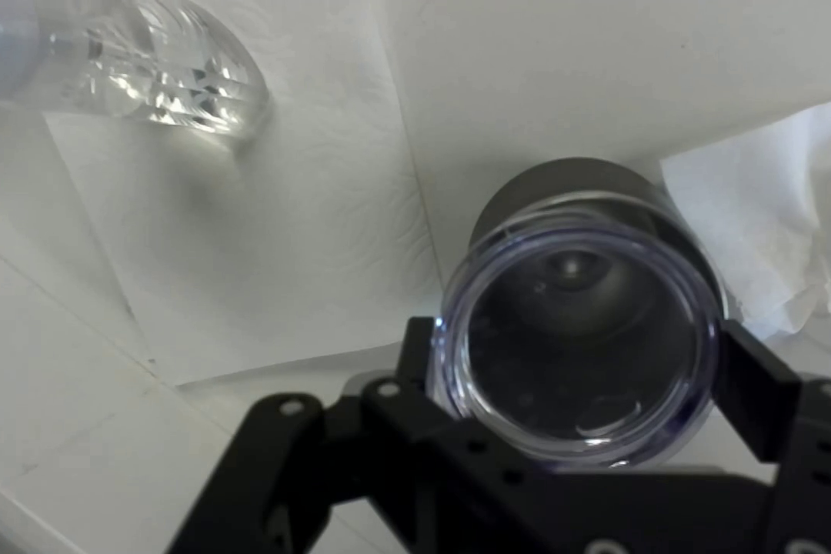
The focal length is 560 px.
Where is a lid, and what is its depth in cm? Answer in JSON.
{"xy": [577, 345], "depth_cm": 18.3}
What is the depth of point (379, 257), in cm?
28.8
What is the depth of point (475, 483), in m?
0.084
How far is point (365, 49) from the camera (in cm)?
26.2
